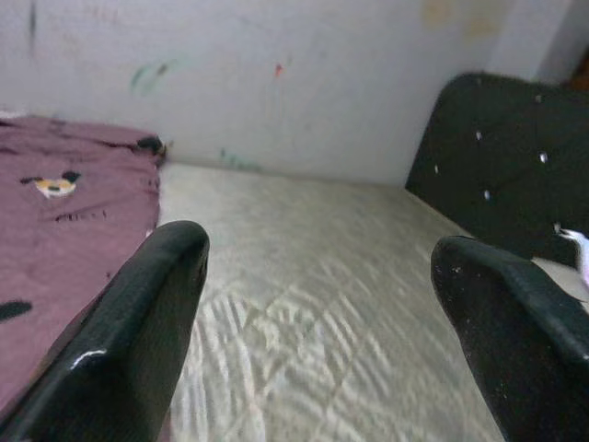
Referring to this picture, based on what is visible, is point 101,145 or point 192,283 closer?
point 192,283

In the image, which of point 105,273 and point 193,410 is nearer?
point 193,410

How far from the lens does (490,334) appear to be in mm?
77

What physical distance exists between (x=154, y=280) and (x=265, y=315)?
2.083ft

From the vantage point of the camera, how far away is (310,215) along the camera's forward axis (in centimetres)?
114.2

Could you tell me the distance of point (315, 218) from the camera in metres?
1.128

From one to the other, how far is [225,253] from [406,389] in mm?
452

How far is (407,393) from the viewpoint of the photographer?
59.7cm

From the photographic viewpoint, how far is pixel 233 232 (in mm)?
927

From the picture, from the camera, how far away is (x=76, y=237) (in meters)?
0.712

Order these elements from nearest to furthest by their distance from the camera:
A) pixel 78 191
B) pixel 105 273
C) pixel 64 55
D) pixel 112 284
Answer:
pixel 112 284 → pixel 105 273 → pixel 78 191 → pixel 64 55

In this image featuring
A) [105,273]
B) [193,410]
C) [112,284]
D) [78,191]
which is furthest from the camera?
[78,191]

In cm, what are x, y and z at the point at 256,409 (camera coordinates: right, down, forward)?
(-5.4, 25.5, 50.8)

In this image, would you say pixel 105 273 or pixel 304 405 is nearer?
pixel 304 405

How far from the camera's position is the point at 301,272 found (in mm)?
843

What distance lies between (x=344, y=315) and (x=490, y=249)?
0.683 meters

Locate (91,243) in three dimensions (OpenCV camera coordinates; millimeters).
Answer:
(-386, 42, 705)

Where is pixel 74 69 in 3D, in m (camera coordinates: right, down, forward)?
(-0.629, -0.431, 1.058)

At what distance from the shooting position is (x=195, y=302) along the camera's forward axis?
0.297ft

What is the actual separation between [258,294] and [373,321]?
23.5 centimetres

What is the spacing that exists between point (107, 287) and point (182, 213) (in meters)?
0.916

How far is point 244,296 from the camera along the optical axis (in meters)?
0.717

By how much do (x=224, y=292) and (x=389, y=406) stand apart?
0.348 m
